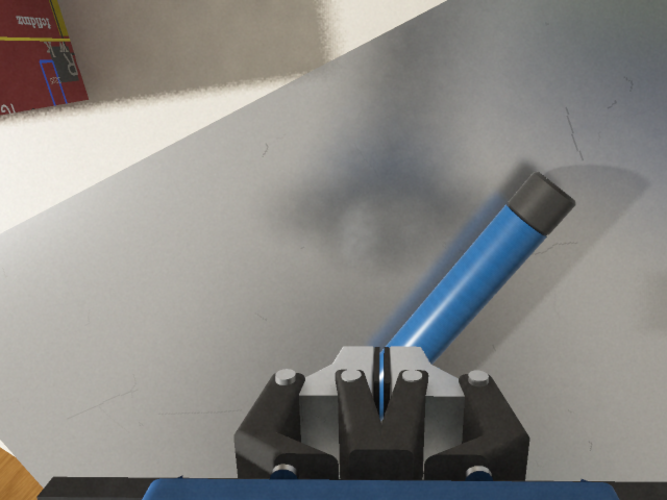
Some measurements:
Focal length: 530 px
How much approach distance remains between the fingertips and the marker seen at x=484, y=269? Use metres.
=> 0.036
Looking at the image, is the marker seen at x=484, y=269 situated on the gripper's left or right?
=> right
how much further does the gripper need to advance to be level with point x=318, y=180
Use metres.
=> 0.052
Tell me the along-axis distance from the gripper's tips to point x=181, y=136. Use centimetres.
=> 5.3
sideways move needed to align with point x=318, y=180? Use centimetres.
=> left: 2.2
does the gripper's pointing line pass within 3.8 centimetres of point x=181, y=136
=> No.
